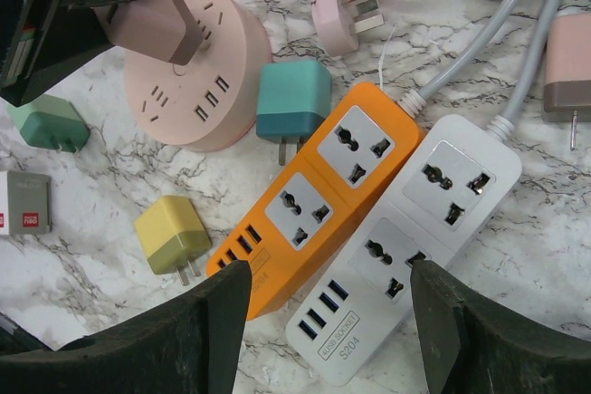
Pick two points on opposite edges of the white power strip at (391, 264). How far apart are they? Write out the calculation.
Actual size: about 15.6 cm
Edge pixels: (315, 367), (489, 134)
Size in pixels = sqrt((489 - 315)^2 + (367 - 134)^2) = 291 px
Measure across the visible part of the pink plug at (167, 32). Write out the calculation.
Actual size: about 4.8 cm
Edge pixels: (106, 32), (201, 32)
Size in pixels = 201 - 106 = 95 px
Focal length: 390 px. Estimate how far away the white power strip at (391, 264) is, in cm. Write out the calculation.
Depth = focal length * actual size / size in pixels = 390 * 15.6 / 291 = 20.9 cm
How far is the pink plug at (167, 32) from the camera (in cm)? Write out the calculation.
Depth = focal length * actual size / size in pixels = 390 * 4.8 / 95 = 19.7 cm
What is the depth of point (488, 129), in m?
0.207
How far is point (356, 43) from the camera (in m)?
0.229
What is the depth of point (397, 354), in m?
0.237
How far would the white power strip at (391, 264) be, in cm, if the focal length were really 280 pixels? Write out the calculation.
Depth = focal length * actual size / size in pixels = 280 * 15.6 / 291 = 15.0 cm
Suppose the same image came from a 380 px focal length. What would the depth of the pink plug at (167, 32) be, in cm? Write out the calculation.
Depth = focal length * actual size / size in pixels = 380 * 4.8 / 95 = 19.2 cm
